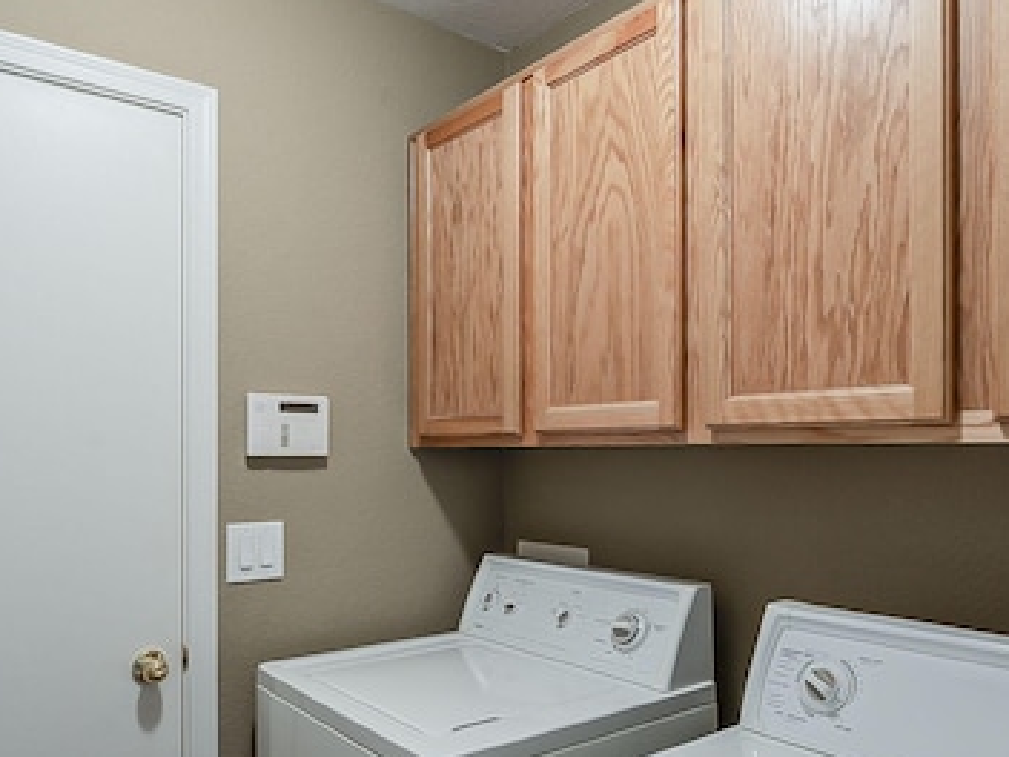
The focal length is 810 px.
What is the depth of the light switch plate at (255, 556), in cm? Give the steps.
Opposite edges: (254, 521), (254, 582)
True size ≈ 13.7 cm
Size in the image = 582 - 521 = 61 px
Depth = focal length × true size / size in the image = 810 × 13.7 / 61 = 181.9 cm
